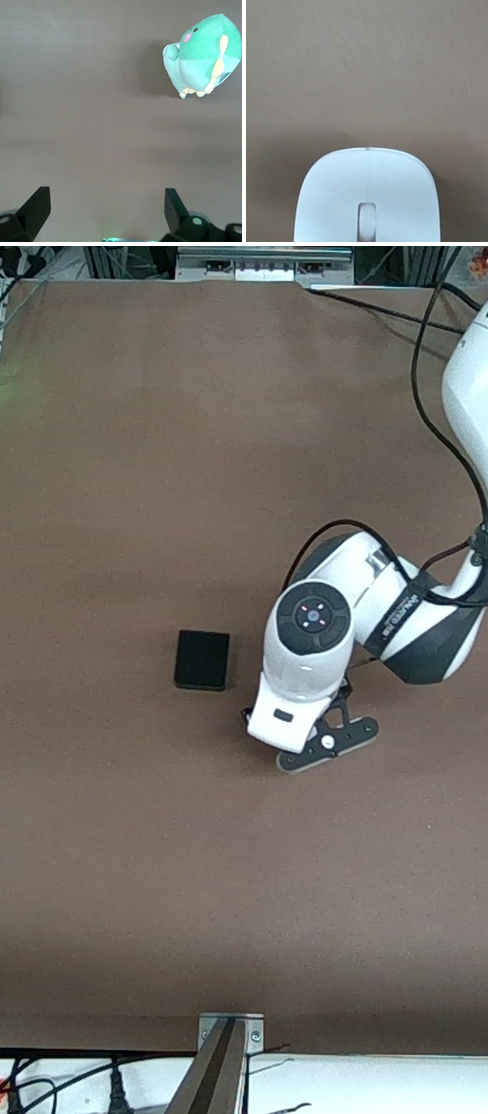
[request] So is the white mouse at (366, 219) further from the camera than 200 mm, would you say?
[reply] No
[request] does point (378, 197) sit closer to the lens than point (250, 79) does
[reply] Yes
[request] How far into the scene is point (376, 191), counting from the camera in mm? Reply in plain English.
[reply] Roughly 143 mm from the viewpoint.
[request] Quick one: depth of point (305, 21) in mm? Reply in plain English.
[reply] The camera is 176 mm from point (305, 21).
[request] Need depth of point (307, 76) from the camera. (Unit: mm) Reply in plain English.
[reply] Roughly 178 mm from the viewpoint.
